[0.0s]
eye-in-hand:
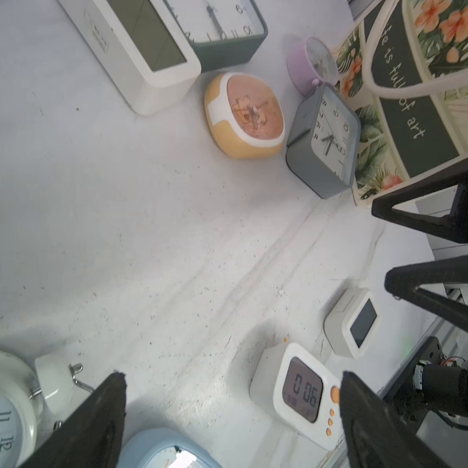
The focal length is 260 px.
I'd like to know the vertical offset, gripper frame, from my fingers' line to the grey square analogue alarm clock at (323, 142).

Up by 3.1 cm

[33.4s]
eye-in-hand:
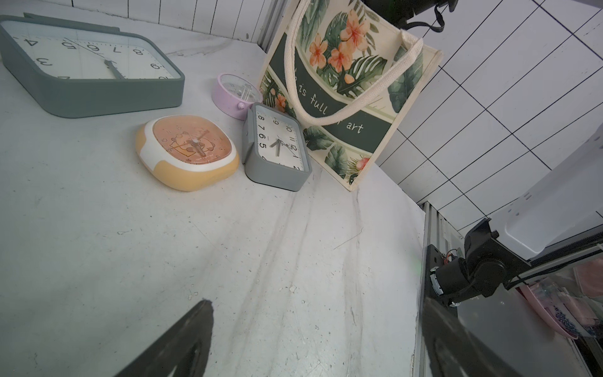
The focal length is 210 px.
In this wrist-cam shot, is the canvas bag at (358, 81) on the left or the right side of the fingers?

Right

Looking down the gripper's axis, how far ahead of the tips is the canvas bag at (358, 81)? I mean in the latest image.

29.6 cm

